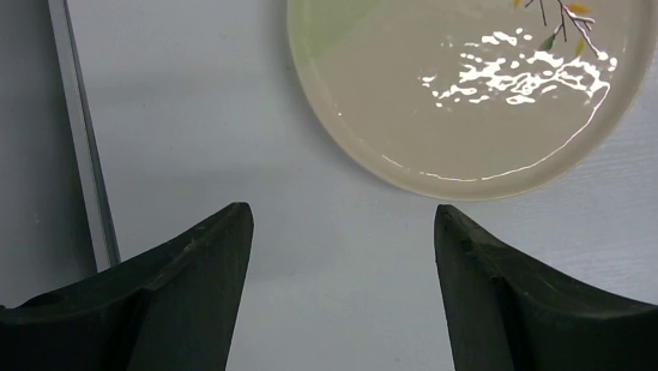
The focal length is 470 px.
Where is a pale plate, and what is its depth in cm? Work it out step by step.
Position in the image: (464, 84)
Endpoints: (289, 33), (656, 33)
Span in the image = 656 - 289 = 367 px
True span ≈ 21.1 cm
Depth = focal length · true span / span in the image = 470 · 21.1 / 367 = 27.0 cm
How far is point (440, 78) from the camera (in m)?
0.27
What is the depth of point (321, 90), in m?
0.27
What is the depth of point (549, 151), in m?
0.28
